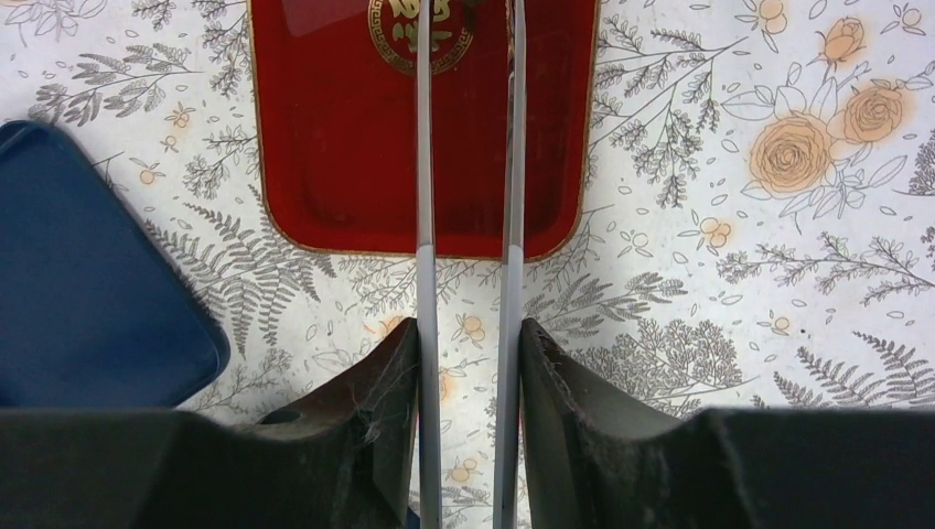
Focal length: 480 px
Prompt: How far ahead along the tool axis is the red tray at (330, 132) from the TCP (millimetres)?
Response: 143 mm.

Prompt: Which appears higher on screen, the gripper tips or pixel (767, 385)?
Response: The gripper tips.

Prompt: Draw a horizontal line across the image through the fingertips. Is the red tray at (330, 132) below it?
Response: No.

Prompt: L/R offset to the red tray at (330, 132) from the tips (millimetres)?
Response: Left 77 mm.

